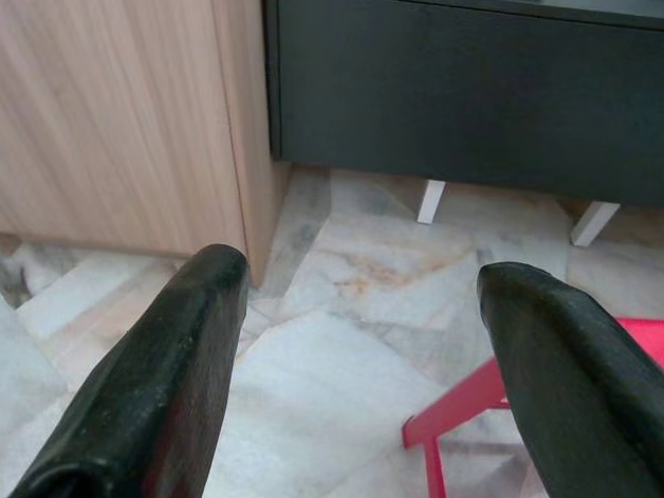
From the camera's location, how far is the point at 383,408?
2.539 ft

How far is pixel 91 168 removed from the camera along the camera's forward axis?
69.5 centimetres

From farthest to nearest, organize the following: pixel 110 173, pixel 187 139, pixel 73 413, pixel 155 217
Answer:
pixel 155 217
pixel 110 173
pixel 187 139
pixel 73 413

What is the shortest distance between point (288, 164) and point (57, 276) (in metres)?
0.555

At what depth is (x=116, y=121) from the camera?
617 millimetres

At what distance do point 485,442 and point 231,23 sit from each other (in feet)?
2.496

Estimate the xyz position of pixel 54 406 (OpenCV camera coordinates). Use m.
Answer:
(-0.474, 0.269, 0.733)

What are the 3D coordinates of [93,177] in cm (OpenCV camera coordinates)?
(-39.4, -11.9, 71.0)

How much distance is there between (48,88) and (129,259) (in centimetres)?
43.0

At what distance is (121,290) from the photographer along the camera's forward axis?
0.887m

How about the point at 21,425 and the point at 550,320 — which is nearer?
the point at 550,320

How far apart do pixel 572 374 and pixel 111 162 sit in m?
0.742

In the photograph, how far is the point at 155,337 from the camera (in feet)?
0.211

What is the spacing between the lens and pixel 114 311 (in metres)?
0.856

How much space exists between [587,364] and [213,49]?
553 mm

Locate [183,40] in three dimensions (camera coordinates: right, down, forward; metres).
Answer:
(-0.178, -0.250, 0.514)

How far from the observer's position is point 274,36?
0.665 meters

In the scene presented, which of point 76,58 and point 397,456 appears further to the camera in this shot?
point 397,456

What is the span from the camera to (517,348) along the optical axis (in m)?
0.085

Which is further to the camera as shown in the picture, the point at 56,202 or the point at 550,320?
the point at 56,202

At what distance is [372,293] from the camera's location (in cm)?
93.2

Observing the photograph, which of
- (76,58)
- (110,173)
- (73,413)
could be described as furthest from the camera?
(110,173)

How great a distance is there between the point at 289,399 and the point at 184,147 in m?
0.463
